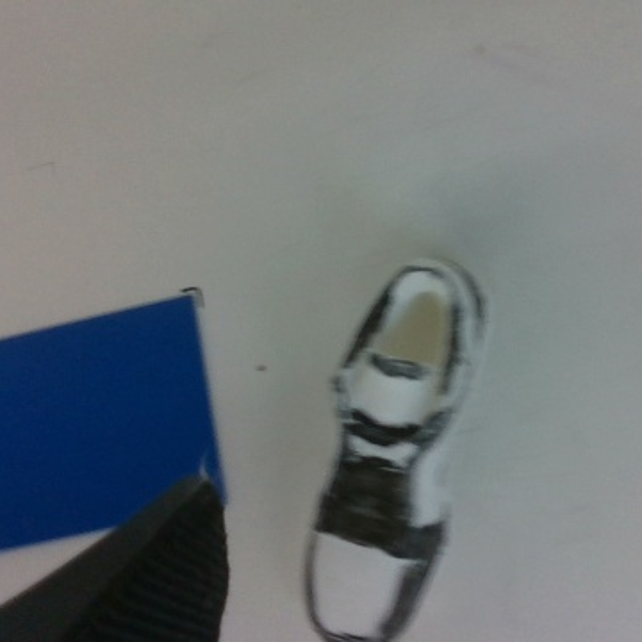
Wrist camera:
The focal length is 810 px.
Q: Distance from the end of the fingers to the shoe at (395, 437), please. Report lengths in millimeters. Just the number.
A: 187
